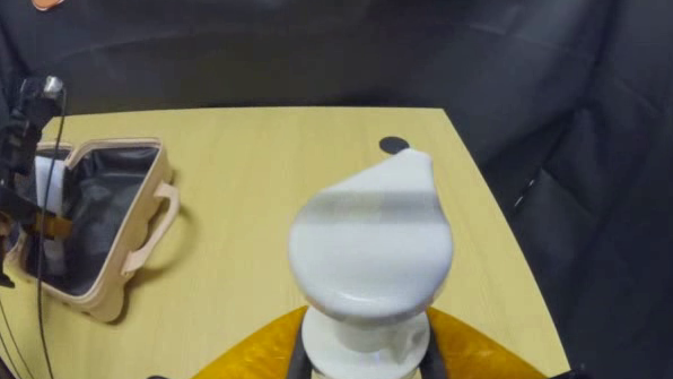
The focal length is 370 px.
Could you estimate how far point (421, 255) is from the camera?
7.6 cm

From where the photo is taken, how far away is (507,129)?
0.775 metres

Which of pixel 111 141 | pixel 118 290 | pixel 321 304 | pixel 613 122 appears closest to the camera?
pixel 321 304

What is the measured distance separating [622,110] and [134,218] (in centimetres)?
98.1

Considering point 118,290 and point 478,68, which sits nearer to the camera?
point 118,290

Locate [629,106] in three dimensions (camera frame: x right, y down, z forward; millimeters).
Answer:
(674, -193, 594)

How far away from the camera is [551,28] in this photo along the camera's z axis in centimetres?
58.7

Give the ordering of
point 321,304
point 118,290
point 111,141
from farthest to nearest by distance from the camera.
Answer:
point 111,141, point 118,290, point 321,304

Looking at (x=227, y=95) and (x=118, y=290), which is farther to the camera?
(x=227, y=95)

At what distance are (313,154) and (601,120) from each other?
2.292 ft

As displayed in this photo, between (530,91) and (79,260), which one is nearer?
(79,260)

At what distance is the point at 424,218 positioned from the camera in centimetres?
8.4

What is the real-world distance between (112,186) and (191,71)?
1.018ft

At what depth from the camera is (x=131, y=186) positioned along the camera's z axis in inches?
20.31

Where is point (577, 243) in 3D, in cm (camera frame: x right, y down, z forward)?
(65.9, 19.4, 81.8)

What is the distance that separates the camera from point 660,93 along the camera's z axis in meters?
0.506

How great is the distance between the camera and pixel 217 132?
651mm

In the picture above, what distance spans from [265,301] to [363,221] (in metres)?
0.352

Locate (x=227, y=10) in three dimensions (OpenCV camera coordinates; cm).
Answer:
(-21.0, -36.2, 55.7)

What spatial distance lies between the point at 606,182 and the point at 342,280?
3.009 ft

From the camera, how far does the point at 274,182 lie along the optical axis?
1.794 feet

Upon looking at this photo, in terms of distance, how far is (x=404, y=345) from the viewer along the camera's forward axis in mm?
103

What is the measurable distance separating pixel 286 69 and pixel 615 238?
90.9cm
